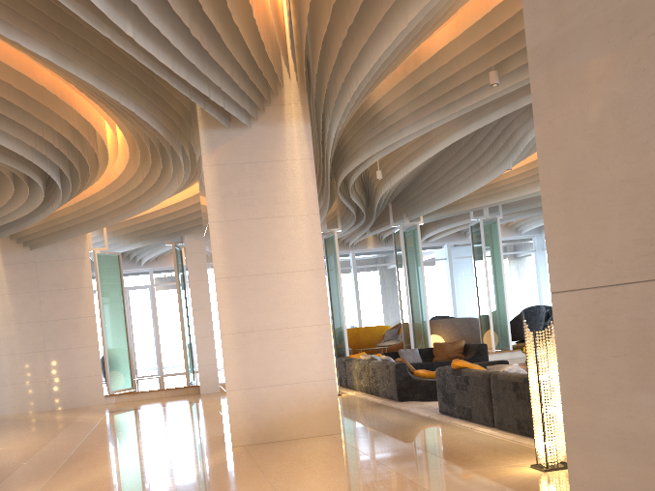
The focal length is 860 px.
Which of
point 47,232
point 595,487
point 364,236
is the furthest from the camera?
point 364,236

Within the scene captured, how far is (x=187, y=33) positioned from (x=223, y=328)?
333cm

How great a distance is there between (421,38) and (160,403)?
1104 cm

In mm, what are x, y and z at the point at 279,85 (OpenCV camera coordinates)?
(-544, -1778, 9857)

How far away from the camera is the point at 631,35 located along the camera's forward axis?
103 cm

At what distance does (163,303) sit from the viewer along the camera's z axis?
86.3ft

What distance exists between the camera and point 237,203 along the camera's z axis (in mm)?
9617

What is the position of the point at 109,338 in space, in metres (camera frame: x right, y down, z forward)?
(-4.86, 2.08, 18.98)

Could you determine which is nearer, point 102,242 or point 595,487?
point 595,487

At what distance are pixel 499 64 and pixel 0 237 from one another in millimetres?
10935

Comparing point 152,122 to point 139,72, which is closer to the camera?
point 139,72

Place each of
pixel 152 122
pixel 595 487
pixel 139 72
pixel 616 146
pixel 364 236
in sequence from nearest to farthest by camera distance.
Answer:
pixel 616 146 → pixel 595 487 → pixel 139 72 → pixel 152 122 → pixel 364 236

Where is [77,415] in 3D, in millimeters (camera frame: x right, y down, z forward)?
(-4816, 3264, 16256)

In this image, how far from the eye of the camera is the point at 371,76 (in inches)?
336

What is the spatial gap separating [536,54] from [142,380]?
2415 centimetres

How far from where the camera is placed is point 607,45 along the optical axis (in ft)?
3.54

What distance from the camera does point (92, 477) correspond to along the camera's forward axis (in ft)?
26.5

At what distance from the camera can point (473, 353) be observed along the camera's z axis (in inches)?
647

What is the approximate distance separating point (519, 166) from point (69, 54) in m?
11.4

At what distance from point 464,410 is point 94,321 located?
11443 mm

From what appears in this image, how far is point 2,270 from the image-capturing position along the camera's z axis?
60.7ft

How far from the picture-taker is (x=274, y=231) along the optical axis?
966cm

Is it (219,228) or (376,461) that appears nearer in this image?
(376,461)
